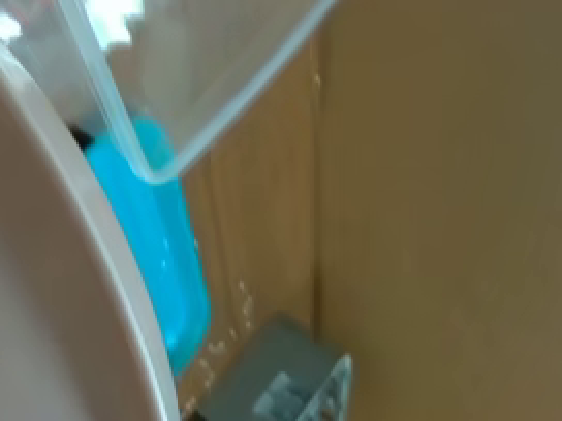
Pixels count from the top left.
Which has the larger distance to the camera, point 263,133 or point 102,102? point 263,133
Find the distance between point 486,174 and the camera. 610 millimetres
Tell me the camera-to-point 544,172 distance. 573 millimetres
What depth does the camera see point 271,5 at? 363 millimetres
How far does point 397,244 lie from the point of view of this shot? 750 millimetres
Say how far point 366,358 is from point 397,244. 279 millimetres
